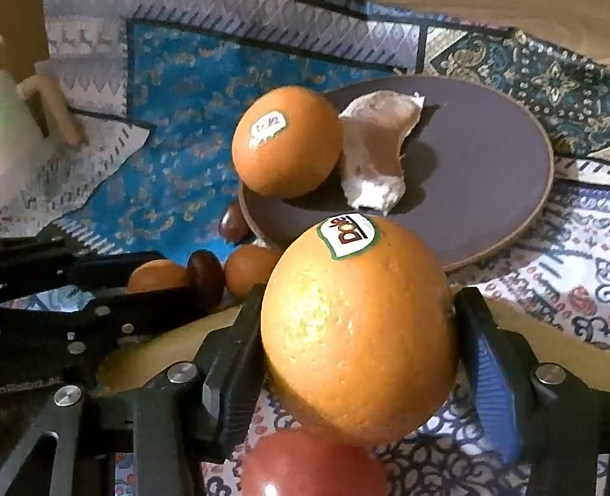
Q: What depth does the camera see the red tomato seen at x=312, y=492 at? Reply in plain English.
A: Around 4.0 inches.
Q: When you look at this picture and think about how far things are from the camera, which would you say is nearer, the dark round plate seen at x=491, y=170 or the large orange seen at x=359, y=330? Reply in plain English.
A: The large orange.
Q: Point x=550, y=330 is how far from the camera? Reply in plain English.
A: It's 4.9 inches away.
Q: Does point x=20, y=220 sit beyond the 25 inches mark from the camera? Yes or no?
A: no
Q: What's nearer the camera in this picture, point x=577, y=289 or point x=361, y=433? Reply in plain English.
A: The nearer one is point x=361, y=433.
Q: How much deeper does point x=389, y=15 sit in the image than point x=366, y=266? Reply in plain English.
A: Roughly 8.2 inches farther from the camera.
